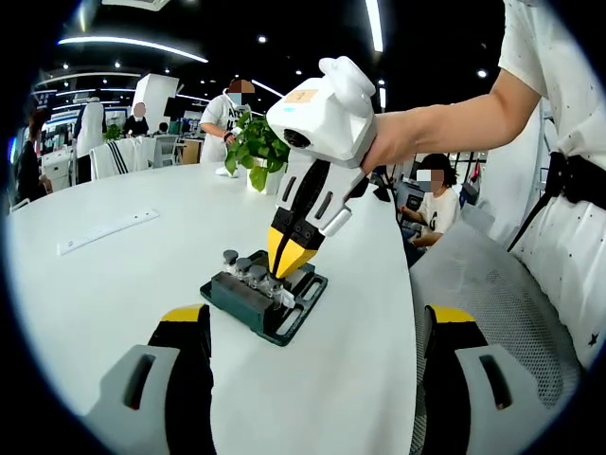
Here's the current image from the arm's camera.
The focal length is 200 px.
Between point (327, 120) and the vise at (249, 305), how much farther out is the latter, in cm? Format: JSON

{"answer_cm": 5.7}

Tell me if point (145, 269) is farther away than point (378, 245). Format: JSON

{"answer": false}

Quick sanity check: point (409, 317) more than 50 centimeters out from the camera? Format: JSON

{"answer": false}

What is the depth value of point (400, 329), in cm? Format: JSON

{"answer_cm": 23.9}

